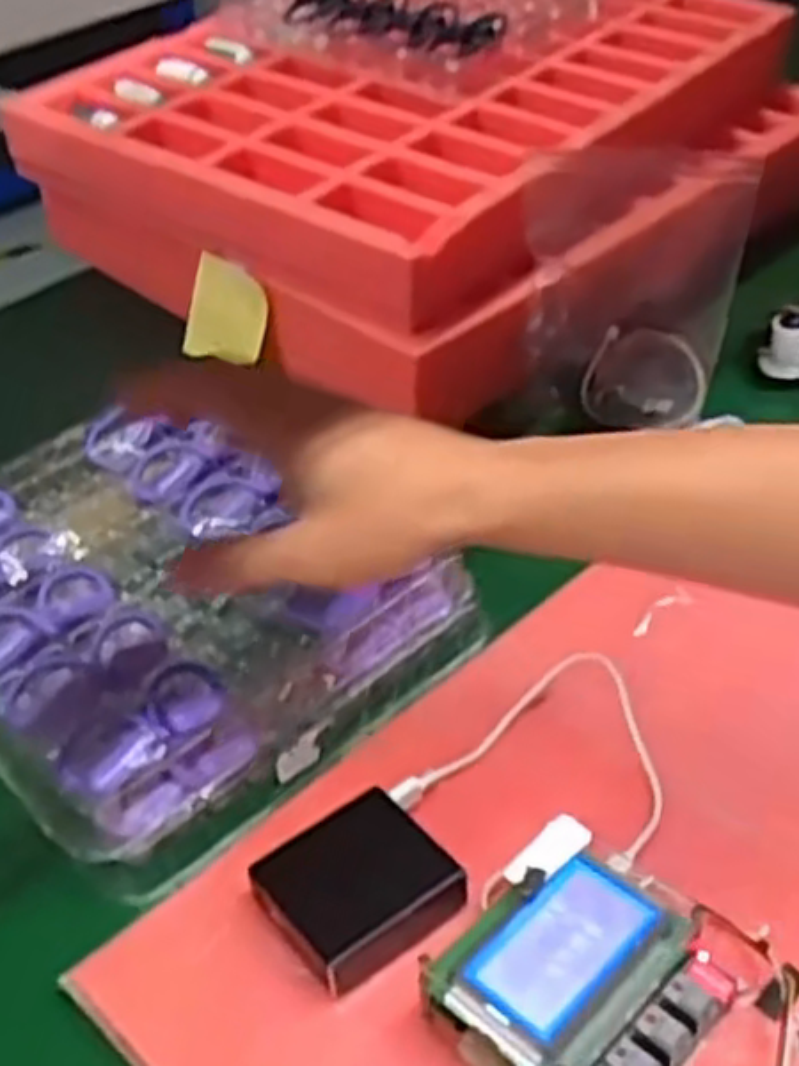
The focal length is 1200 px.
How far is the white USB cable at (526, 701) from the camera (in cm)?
58.3
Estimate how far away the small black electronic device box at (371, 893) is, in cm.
53.1
